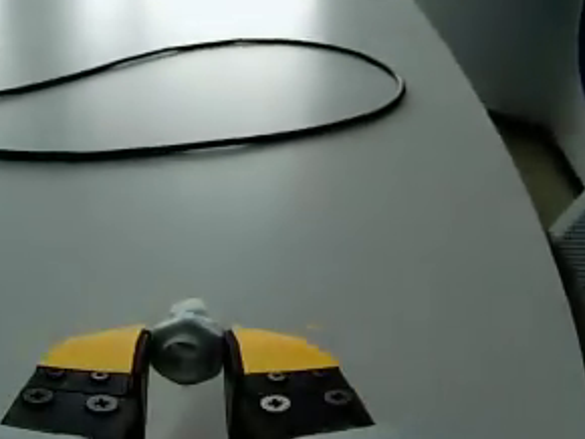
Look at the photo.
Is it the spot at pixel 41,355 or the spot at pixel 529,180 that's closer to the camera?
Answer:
It looks like the spot at pixel 41,355 is nearer.
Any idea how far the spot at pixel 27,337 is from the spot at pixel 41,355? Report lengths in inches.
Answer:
0.5in or so.
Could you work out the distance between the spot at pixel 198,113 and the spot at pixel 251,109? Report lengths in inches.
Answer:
It comes to 1.9in.
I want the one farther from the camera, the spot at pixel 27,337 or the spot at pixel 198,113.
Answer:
It's the spot at pixel 198,113.
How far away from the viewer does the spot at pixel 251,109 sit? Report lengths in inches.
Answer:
14.7in, roughly.
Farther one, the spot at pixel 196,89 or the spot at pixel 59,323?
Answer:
It would be the spot at pixel 196,89.
